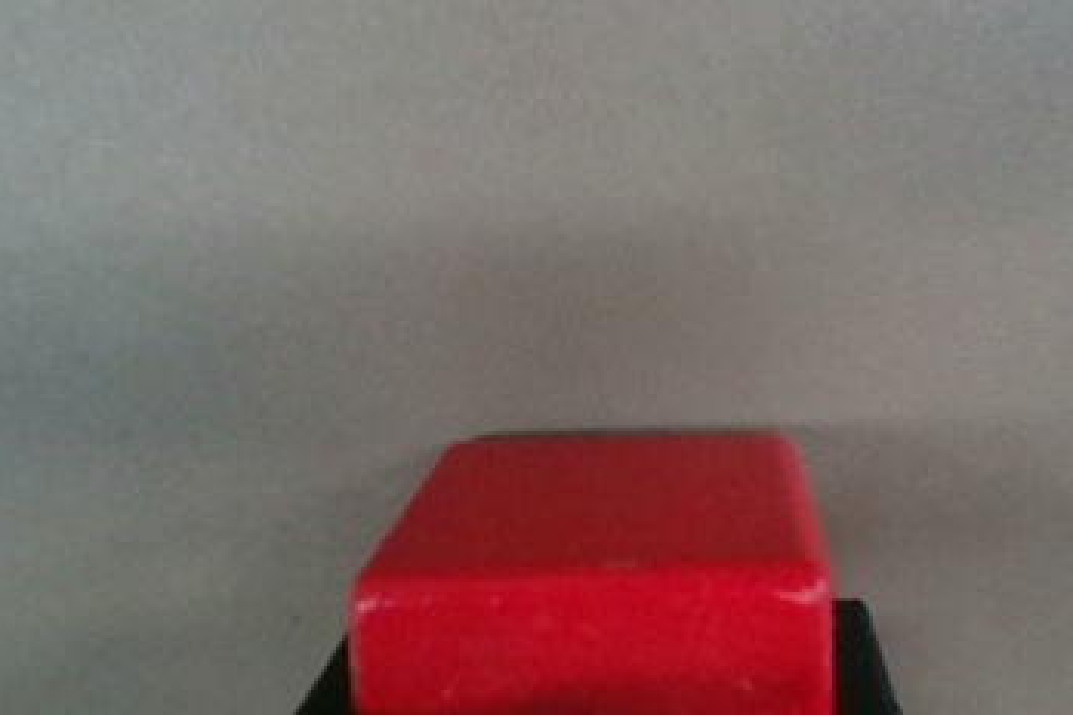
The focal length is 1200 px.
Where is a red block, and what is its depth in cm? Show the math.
Pixel: (596, 614)
Edge pixels: (356, 685), (830, 685)
Apparent size = 830 - 356 = 474 px
True size: about 4.8 cm
Depth = focal length * true size / apparent size = 1200 * 4.8 / 474 = 12.2 cm
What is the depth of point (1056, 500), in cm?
16.3
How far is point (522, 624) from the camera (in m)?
0.120
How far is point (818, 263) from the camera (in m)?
0.159
